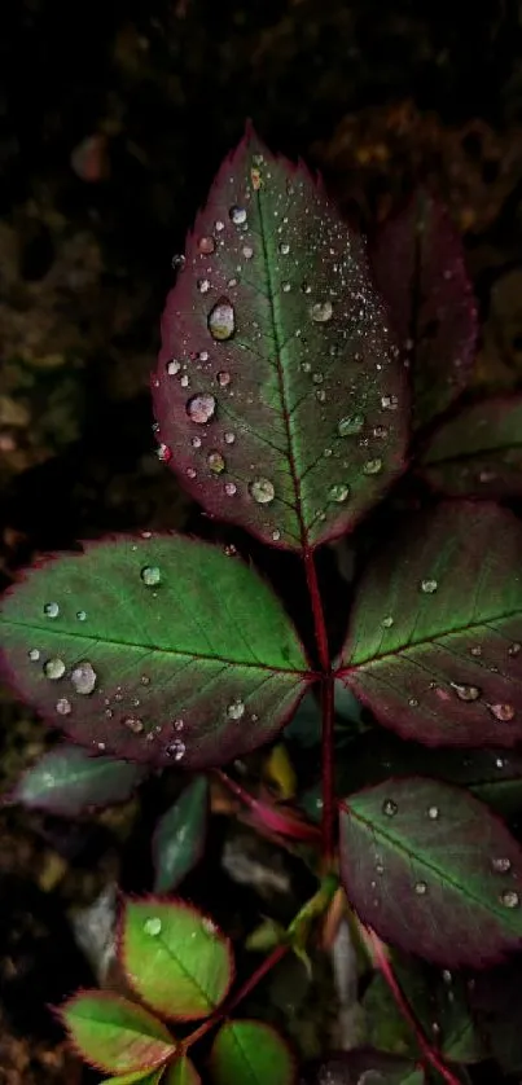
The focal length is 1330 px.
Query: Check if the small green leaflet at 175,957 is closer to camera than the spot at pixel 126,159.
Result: Yes
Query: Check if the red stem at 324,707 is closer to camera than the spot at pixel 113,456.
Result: Yes
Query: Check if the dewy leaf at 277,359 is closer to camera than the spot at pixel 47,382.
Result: Yes
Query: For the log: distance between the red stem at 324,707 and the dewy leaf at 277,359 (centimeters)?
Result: 3.9 cm
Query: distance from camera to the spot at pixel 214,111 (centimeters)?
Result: 17.8 cm
